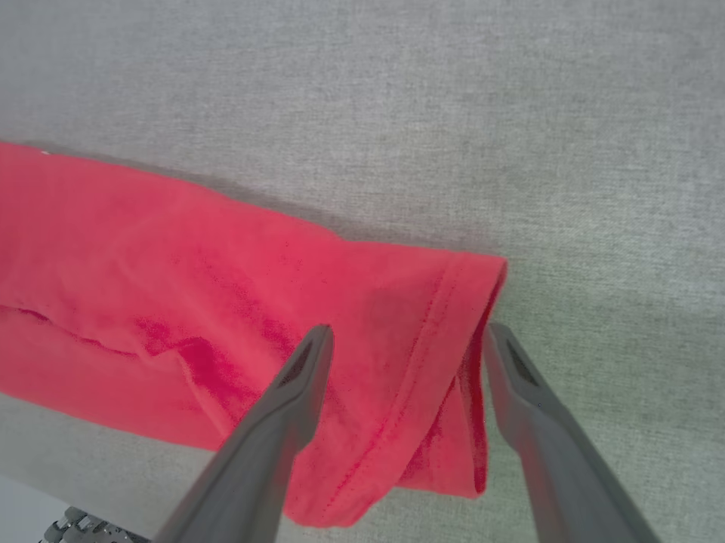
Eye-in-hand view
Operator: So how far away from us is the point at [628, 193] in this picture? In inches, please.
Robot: The depth is 5.1 in.
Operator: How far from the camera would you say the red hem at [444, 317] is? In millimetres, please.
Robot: I'd say 130 mm.
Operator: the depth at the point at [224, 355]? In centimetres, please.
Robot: The point at [224, 355] sits about 17.2 cm away.
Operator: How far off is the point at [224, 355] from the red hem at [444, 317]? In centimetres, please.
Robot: About 10.2 cm, straight-line.
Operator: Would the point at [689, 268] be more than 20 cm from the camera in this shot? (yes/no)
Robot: no
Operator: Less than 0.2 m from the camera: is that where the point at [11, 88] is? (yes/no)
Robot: no
